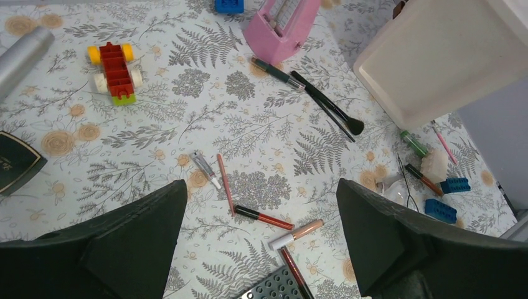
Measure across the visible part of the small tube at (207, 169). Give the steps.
Actual size ≈ 6.8 cm
Edge pixels: (193, 152), (220, 185)
Size in pixels = √((220 - 193)² + (185 - 152)²) = 43 px
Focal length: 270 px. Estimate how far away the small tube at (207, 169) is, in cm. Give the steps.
Depth = focal length × actual size / size in pixels = 270 × 6.8 / 43 = 42.7 cm
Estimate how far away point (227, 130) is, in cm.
47.2
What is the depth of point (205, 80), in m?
0.489
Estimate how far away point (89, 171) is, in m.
0.382
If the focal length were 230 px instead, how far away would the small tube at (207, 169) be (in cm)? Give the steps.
Depth = focal length × actual size / size in pixels = 230 × 6.8 / 43 = 36.4 cm
